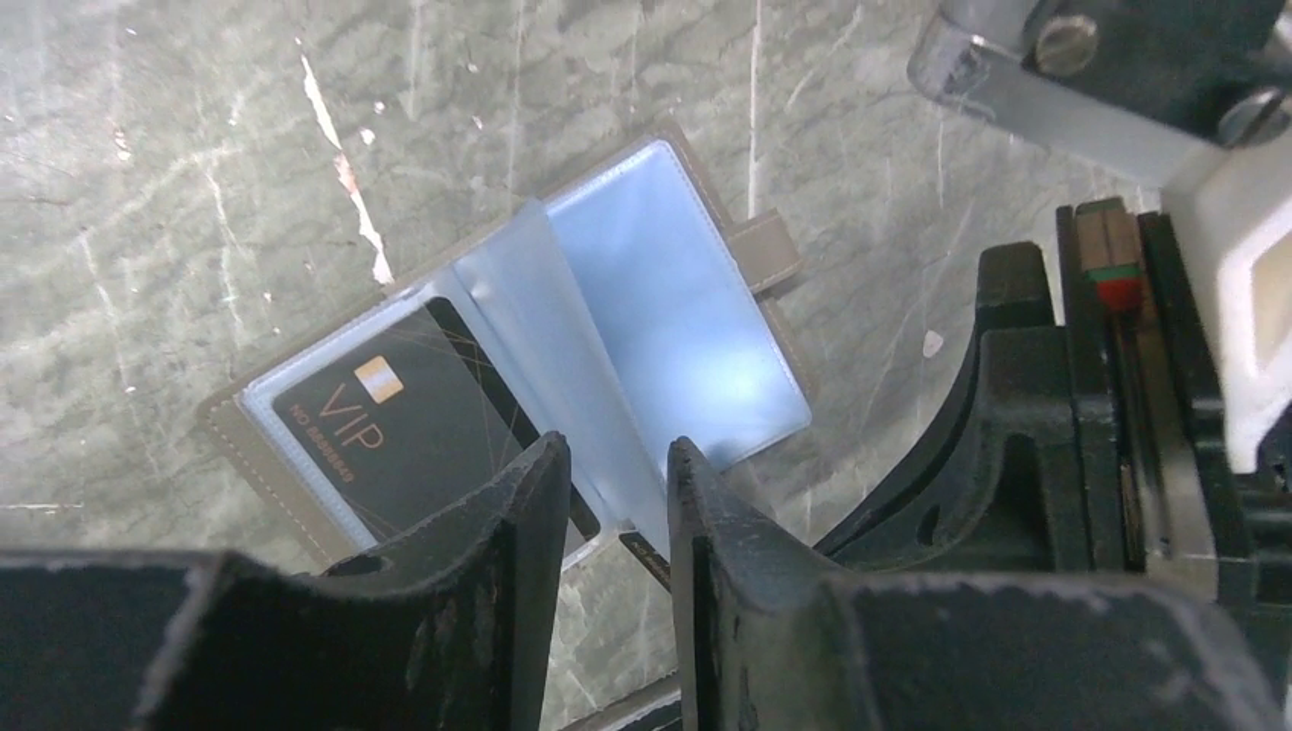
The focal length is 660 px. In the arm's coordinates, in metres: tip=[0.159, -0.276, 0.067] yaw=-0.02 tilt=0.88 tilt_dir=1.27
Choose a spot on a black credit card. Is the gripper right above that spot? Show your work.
Black credit card: at (406, 419)
Spot straight below the gripper: (563, 415)
Error right in the image ≈ -0.047 m
Error up in the image ≈ 0.000 m
Image right, in the arm's axes = (cos(yaw), sin(yaw)) = (cos(-0.02), sin(-0.02)) = (1.000, -0.020)
Image up, in the arm's axes = (-sin(yaw), cos(yaw)) = (0.020, 1.000)
Move = error right · image right + error up · image up = -0.047 · (1.000, -0.020) + 0.000 · (0.020, 1.000) = (-0.047, 0.001) m
Goal = tip + move = (0.159, -0.276) + (-0.047, 0.001) = (0.112, -0.275) m
Distance to move = √((-0.047)² + 0.001²) = 0.047 m
Lined up (within 0.02 m)? 0.047 ≥ 0.02, so no
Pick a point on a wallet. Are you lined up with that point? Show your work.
Wallet: at (585, 326)
Spot straight below the gripper: (563, 415)
Error right in the image ≈ 0.005 m
Error up in the image ≈ 0.028 m
Image right, in the arm's axes = (cos(yaw), sin(yaw)) = (cos(-0.02), sin(-0.02)) = (1.000, -0.020)
Image up, in the arm's axes = (-sin(yaw), cos(yaw)) = (0.020, 1.000)
Move = error right · image right + error up · image up = 0.005 · (1.000, -0.020) + 0.028 · (0.020, 1.000) = (0.006, 0.028) m
Goal = tip + move = (0.159, -0.276) + (0.006, 0.028) = (0.165, -0.248) m
Distance to move = √(0.006² + 0.028²) = 0.029 m
Lined up (within 0.02 m)? 0.029 ≥ 0.02, so no
